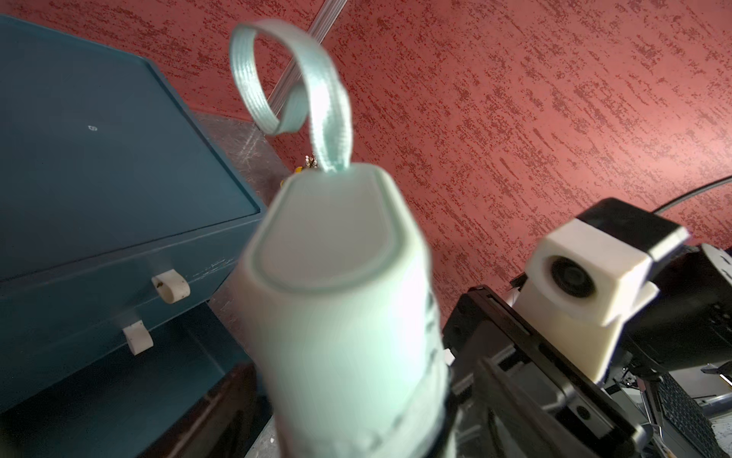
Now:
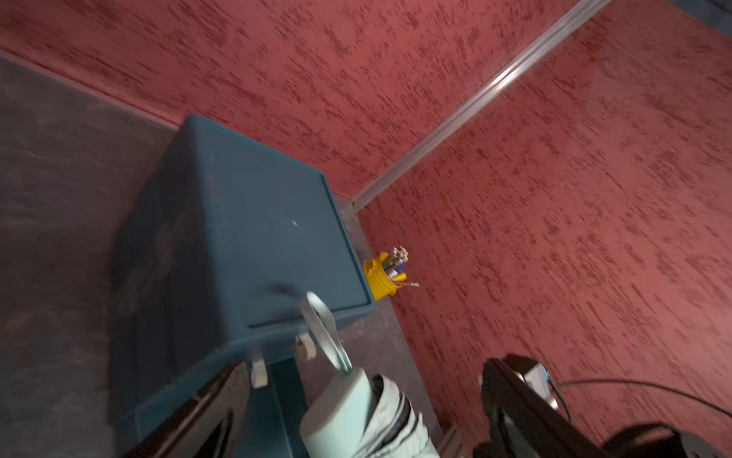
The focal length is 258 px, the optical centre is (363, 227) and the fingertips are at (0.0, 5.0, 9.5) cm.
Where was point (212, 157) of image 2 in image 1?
out of view
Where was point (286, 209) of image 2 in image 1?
[82, 109]
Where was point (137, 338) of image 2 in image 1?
out of view
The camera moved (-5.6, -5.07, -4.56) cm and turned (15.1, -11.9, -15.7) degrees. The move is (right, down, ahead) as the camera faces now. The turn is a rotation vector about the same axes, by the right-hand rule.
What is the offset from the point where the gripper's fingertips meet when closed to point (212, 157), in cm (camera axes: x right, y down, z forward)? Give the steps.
Match in image 1: out of view, so can't triangulate
Depth by eye ≈ 22.8 cm
Right of the camera ≈ -13.4 cm
Down from the camera ≈ -5.8 cm
From the fingertips = (right, down, depth) - fingertips = (-13.4, -5.8, 22.8) - (0.0, 5.0, 9.5) = (-13.4, -10.8, 13.3) cm
Between the fingers? no
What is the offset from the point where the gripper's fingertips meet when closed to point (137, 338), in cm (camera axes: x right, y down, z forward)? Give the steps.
Match in image 1: out of view, so can't triangulate
Depth by eye ≈ 23.6 cm
Right of the camera ≈ -20.7 cm
Down from the camera ≈ 9.6 cm
From the fingertips = (right, down, depth) - fingertips = (-20.7, 9.6, 23.6) - (0.0, 5.0, 9.5) = (-20.7, 4.6, 14.1) cm
Between the fingers? no
